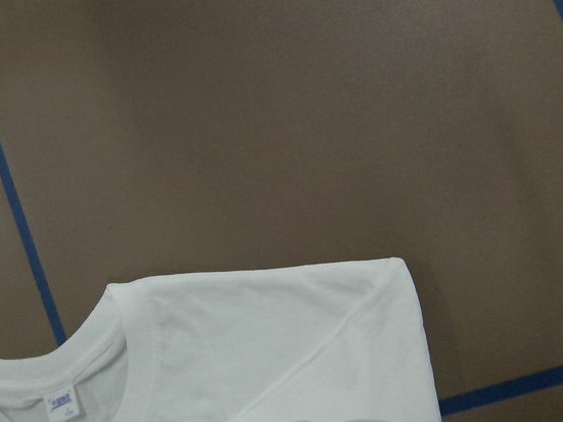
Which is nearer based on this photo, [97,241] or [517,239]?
[517,239]

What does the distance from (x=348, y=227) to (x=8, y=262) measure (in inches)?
10.69

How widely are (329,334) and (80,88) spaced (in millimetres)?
256

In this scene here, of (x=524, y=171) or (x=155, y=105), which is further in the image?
(x=155, y=105)

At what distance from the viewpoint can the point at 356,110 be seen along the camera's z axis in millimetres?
298

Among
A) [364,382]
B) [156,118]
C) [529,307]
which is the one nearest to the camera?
[529,307]

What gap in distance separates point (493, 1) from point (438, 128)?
7.8cm

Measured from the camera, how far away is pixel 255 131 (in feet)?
1.042

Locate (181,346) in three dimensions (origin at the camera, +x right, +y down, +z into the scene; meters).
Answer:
(-0.070, 0.095, 0.329)

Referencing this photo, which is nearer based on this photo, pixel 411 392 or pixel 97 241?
pixel 411 392

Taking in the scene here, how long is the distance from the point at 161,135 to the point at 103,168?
0.053 metres

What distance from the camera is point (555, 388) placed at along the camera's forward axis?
26.5cm

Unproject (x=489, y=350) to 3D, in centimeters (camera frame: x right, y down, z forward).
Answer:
(12.2, 8.2, 27.5)

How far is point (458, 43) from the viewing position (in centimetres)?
28.1

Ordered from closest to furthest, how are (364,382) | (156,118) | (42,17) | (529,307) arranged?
(529,307) → (364,382) → (156,118) → (42,17)

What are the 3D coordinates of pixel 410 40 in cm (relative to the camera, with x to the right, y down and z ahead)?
(7.8, -10.4, 28.9)

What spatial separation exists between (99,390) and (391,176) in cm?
26.1

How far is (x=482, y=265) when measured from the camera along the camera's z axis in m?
0.276

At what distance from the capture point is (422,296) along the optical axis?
0.286m

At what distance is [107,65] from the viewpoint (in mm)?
351

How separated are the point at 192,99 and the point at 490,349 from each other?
25.0cm

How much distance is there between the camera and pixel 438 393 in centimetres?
28.3

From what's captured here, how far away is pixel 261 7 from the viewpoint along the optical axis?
317 mm
